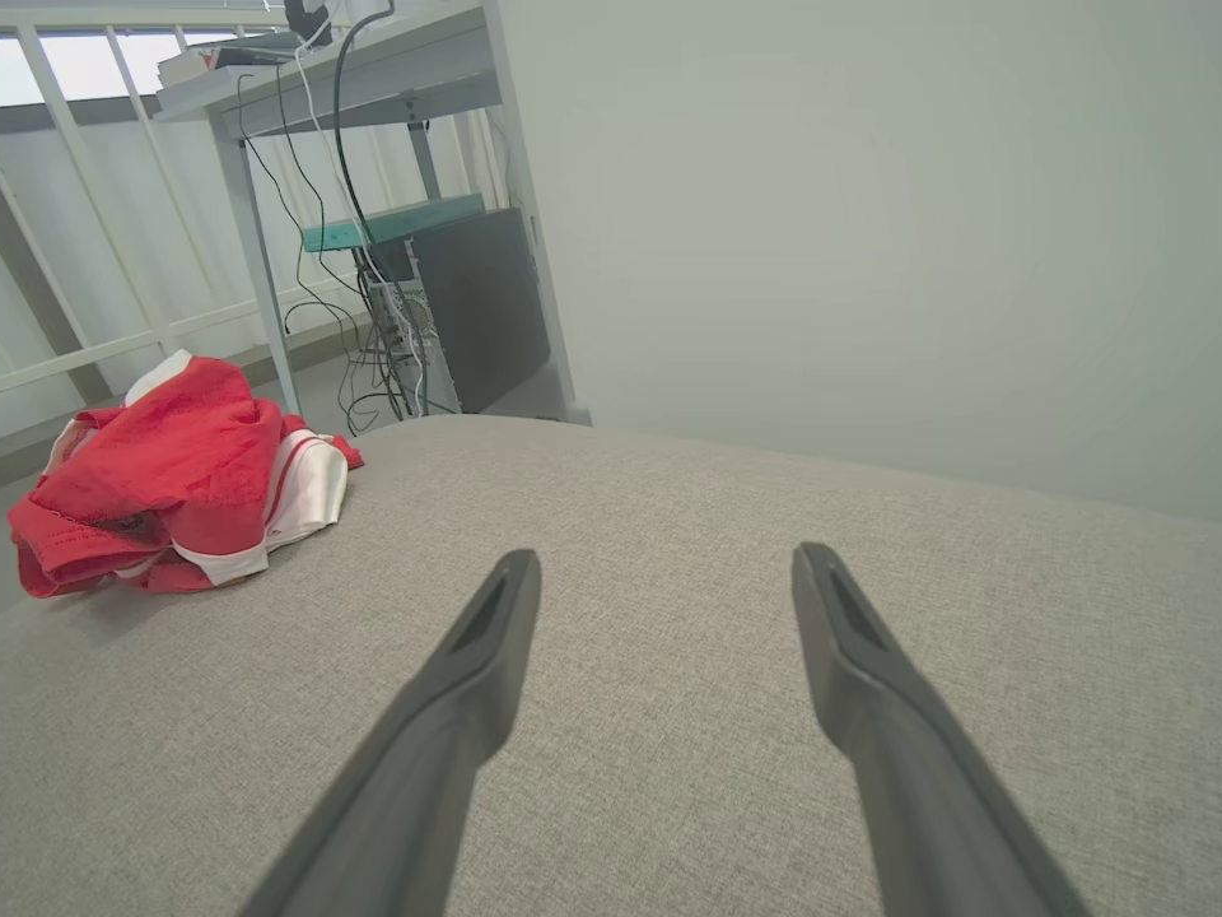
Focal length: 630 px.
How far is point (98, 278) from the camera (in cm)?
203.8
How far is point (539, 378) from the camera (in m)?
1.965
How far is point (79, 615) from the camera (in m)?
0.385
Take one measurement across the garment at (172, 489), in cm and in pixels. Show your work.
Physical span ≈ 12.5 cm
Opposite edges: (120, 406), (232, 584)
Span in pixels = sqrt((232 - 120)^2 + (584 - 406)^2) = 210 px
